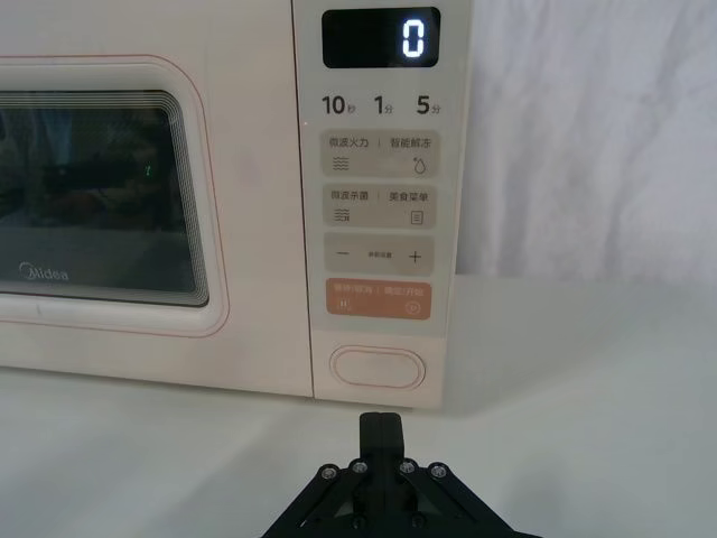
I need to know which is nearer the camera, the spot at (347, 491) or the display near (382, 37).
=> the spot at (347, 491)
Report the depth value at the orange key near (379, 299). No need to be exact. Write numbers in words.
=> twenty-five centimetres
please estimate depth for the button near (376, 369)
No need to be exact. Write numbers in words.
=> twenty-seven centimetres
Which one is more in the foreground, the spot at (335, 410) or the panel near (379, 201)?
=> the panel near (379, 201)
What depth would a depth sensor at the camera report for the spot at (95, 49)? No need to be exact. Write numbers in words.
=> twenty-two centimetres
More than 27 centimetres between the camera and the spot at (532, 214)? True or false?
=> true
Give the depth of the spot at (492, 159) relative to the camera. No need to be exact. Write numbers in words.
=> fifty-one centimetres
